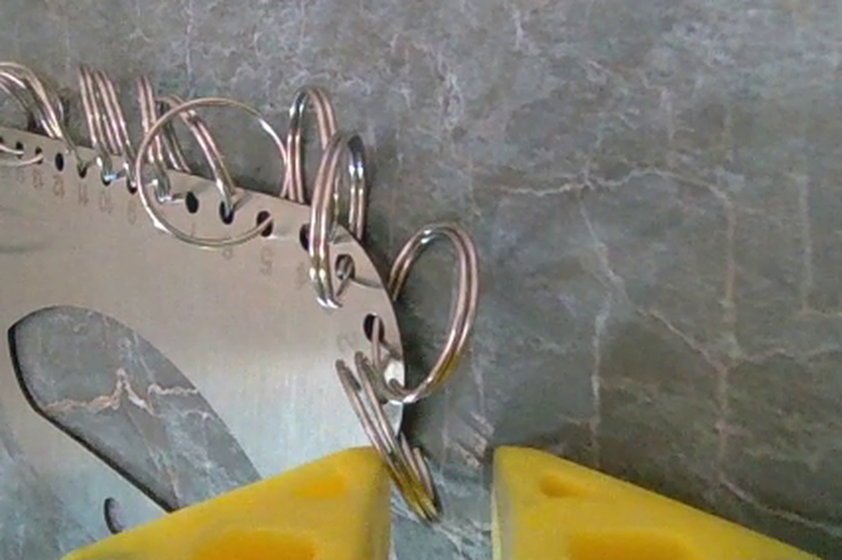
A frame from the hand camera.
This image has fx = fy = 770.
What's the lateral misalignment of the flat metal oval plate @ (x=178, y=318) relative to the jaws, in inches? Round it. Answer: 2 to the left
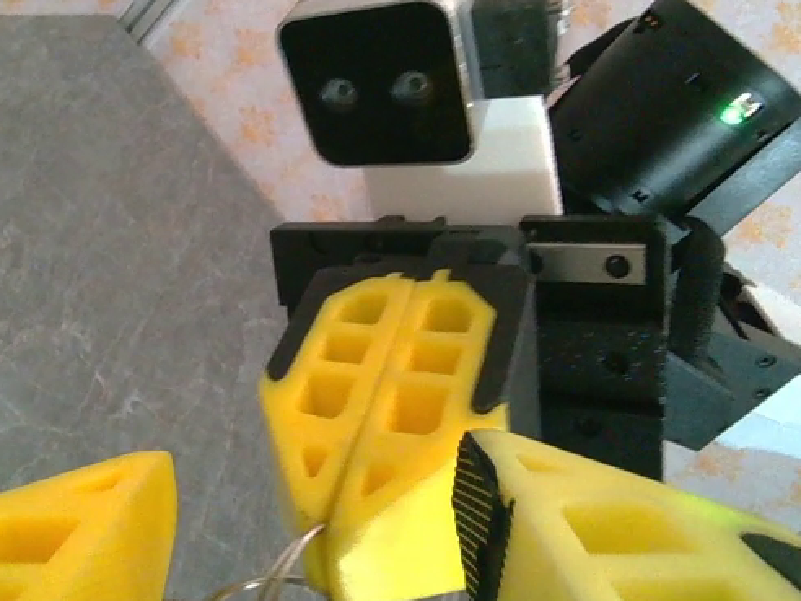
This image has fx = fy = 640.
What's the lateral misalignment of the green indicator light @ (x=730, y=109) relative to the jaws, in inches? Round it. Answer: 5 to the right
